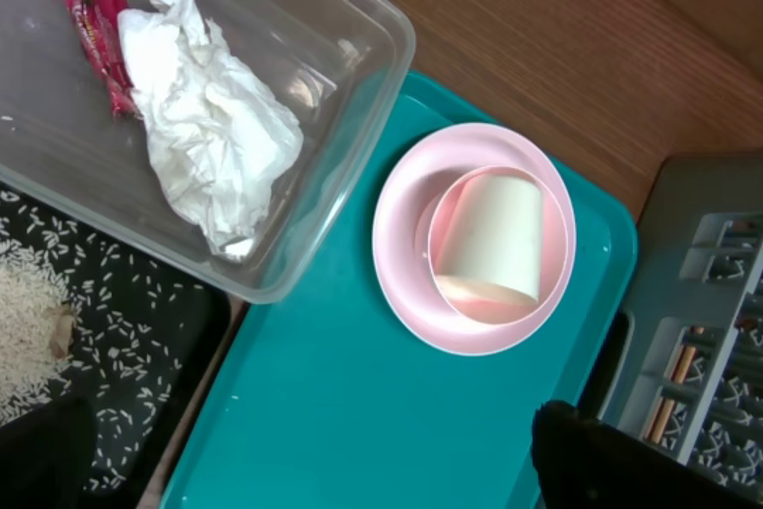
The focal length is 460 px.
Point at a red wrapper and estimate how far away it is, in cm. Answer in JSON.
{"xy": [93, 30], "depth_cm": 27.1}
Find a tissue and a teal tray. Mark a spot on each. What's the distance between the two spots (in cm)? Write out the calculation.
Tissue: at (225, 135), depth ≈ 30.0 cm
Teal tray: at (353, 419), depth ≈ 37.1 cm
Offset in the image plane ≈ 22.9 cm
Depth offset = 37.1 − 30.0 = 7.1 cm
Distance = √(offset in the image plane² + depth offset²) = √(22.9² + 7.1²) = 24.0 cm
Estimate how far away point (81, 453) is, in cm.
9.0
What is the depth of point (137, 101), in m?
0.283
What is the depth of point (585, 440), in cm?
7.8
